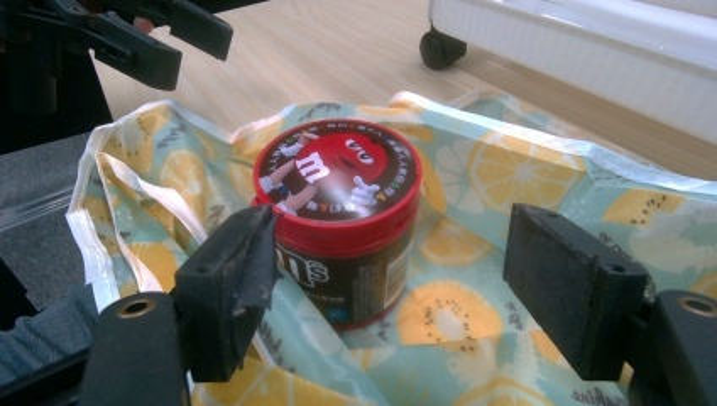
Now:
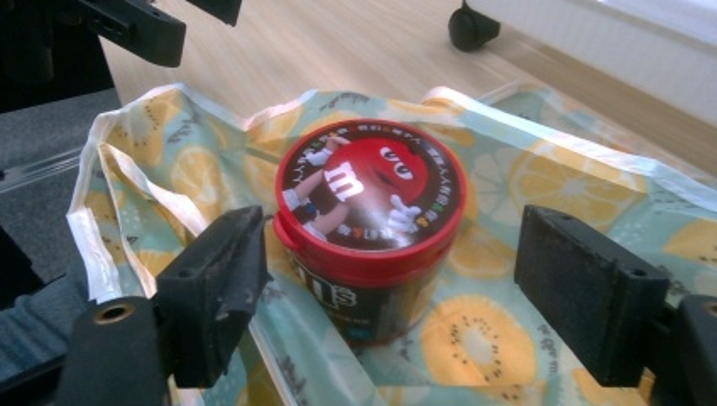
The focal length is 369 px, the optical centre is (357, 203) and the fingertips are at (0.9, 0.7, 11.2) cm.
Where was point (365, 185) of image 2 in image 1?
[331, 169]
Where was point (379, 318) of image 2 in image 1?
[353, 296]
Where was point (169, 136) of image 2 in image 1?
[159, 142]
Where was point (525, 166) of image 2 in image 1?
[480, 155]
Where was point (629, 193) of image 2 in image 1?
[572, 173]
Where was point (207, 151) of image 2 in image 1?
[192, 153]
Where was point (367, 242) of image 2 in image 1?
[332, 215]
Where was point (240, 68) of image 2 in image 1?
[228, 93]
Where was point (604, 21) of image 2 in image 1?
[562, 37]
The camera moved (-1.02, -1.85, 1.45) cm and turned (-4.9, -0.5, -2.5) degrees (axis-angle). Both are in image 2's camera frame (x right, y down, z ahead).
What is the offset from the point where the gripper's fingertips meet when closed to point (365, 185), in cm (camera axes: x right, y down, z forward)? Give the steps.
Same point in image 1: (331, 169)
Lens distortion: small
Without the rotation = (331, 169) rotated by (4.9, 0.5, 2.5) degrees = (336, 136)
Disparity in y = 136 - 185 = -49 px
Pixels from centre = 136 - 203 = -67 px
Depth = (focal length · move down - pixels from centre · move ahead) / disparity = (369 · (-1.85) - (-67) · 1.45) / (-49) = (-682.65 - (-97.15)) / (-49) = -585.5 / (-49) = 11.9 cm
Right of the camera = (x - centre x) · depth / focal length = (365 - 357) · 11.9 / 369 = 0.3 cm
Down from the camera = (y - centre y) · depth / focal length = (185 - 203) · 11.9 / 369 = -0.6 cm
Offset = (right, down, depth) - fingertips = (0.3, -0.6, 11.9) - (0.9, 0.7, 11.2) = (-0.6, -1.3, 0.7) cm
Would the fingertips close on that exact spot? maybe
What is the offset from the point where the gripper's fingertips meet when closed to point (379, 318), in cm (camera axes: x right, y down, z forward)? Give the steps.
Same point in image 1: (353, 296)
Lens distortion: small
Without the rotation = (353, 296) rotated by (4.9, 0.5, 2.5) degrees = (353, 263)
Disparity in y = 263 - 318 = -55 px
Pixels from centre = 263 - 203 = 60 px
Depth = (focal length · move down - pixels from centre · move ahead) / disparity = (369 · (-1.85) - 60 · 1.45) / (-55) = (-682.65 - 87) / (-55) = -769.65 / (-55) = 14.0 cm
Right of the camera = (x - centre x) · depth / focal length = (379 - 357) · 14.0 / 369 = 0.8 cm
Down from the camera = (y - centre y) · depth / focal length = (318 - 203) · 14.0 / 369 = 4.4 cm
Offset = (right, down, depth) - fingertips = (0.8, 4.4, 14.0) - (0.9, 0.7, 11.2) = (-0.1, 3.7, 2.8) cm
Would the fingertips close on that exact spot? no
